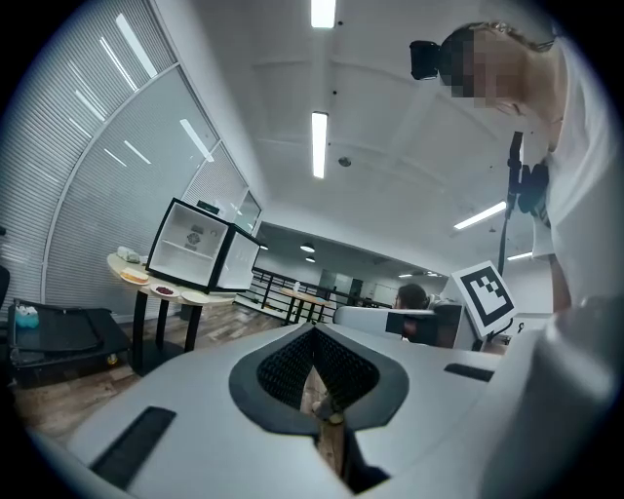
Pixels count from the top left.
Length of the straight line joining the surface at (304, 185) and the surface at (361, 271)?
~3.1 m
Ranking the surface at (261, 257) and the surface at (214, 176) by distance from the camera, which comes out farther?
the surface at (261, 257)
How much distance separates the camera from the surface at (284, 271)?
~4.6 m
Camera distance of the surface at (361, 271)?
~4.5 m
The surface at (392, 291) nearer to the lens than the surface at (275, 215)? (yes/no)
no
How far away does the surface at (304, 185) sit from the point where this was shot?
~3.6 m
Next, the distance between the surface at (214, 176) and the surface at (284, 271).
~3.3 m
